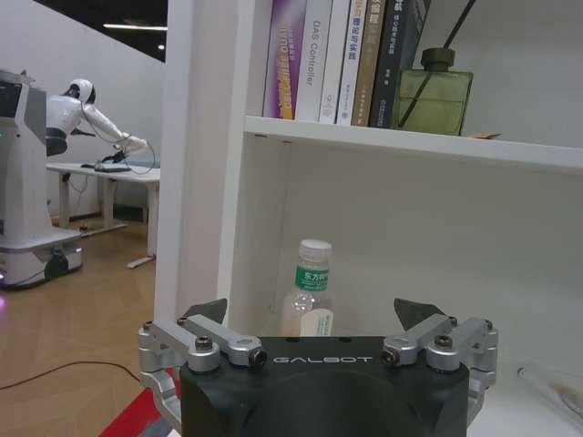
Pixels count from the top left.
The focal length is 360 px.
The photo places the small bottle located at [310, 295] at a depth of 17.3 in.
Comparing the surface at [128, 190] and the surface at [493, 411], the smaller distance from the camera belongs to the surface at [493, 411].
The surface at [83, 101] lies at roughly 99.2 in from the camera.
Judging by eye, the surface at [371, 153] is 23.9 in from the camera.
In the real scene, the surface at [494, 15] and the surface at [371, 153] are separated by 10.6 in, point to point.
